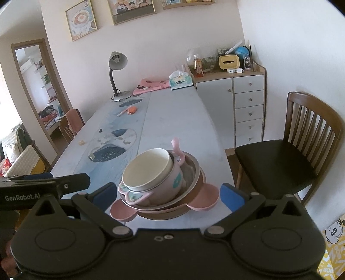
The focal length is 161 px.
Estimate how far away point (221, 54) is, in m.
1.164
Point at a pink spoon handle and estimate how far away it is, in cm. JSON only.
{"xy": [177, 146], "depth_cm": 36.5}
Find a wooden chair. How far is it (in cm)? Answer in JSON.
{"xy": [286, 155], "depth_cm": 76.7}
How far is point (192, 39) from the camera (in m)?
1.180
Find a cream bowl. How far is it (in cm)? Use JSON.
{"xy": [147, 169], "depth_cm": 31.8}
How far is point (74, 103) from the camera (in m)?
1.491
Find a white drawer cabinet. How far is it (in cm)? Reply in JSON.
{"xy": [247, 107], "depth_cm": 120.7}
